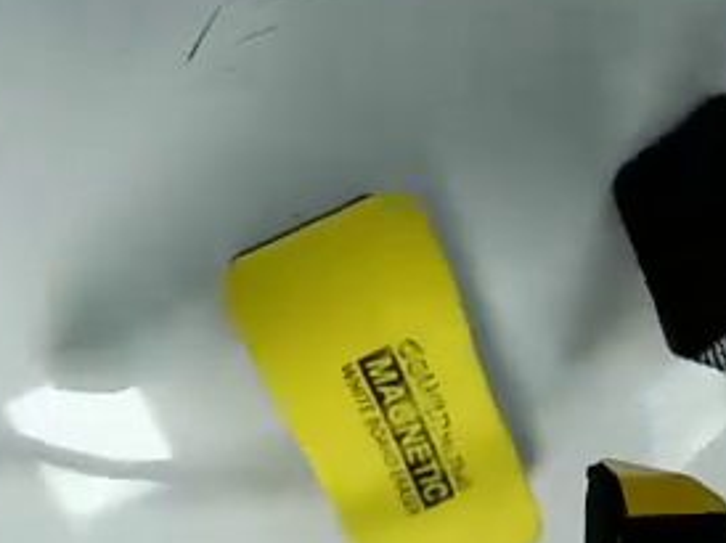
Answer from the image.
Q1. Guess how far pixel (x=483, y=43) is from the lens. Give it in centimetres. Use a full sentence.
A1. Pixel (x=483, y=43) sits 15.0 cm from the camera.

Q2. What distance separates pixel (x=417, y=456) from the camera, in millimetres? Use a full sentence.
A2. The depth of pixel (x=417, y=456) is 130 mm.

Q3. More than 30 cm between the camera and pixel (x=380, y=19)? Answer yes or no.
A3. No.

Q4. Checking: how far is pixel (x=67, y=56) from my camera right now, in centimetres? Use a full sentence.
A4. In this image, the depth of pixel (x=67, y=56) is roughly 13.1 cm.

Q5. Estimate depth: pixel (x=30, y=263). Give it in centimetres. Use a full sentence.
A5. Pixel (x=30, y=263) lies at roughly 13.5 cm from the camera.

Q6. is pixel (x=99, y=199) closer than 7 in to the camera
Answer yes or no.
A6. Yes.

